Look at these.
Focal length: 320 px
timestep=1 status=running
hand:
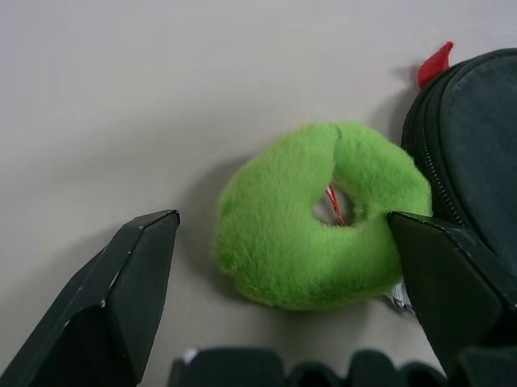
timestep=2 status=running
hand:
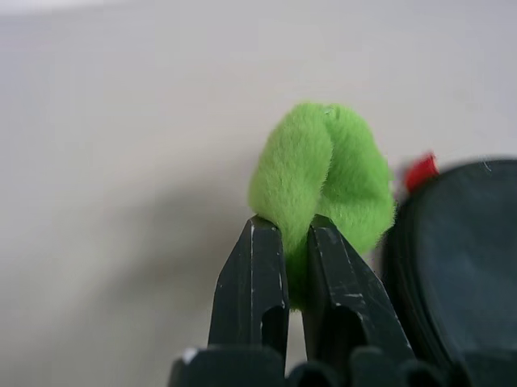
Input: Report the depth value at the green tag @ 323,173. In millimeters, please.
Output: 87
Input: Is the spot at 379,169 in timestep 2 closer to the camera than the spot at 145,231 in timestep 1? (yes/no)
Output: no
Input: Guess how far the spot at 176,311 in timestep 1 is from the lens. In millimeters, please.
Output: 94
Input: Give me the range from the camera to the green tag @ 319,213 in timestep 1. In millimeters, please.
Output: 118
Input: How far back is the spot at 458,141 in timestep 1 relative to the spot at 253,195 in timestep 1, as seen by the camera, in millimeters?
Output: 35
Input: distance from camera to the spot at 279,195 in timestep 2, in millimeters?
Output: 82
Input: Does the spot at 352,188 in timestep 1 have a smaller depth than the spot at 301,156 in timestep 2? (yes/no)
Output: no
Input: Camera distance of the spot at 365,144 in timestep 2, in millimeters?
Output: 96
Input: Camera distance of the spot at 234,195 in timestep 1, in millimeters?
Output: 92
